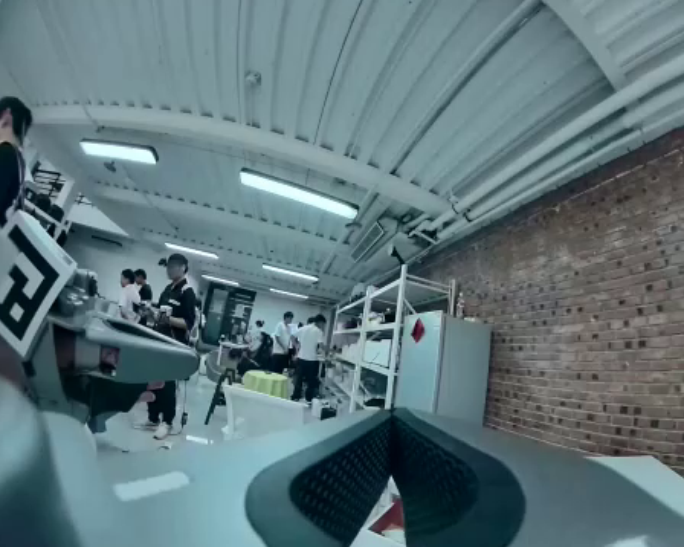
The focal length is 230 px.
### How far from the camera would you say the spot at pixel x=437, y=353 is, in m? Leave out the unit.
1.31

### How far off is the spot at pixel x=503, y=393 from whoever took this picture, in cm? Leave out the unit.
123

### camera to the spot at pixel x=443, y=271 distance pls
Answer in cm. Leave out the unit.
237

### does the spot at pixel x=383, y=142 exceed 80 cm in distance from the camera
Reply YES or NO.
YES

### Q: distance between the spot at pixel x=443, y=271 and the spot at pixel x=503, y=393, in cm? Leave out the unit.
145

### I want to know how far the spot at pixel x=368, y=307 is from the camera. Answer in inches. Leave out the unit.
106

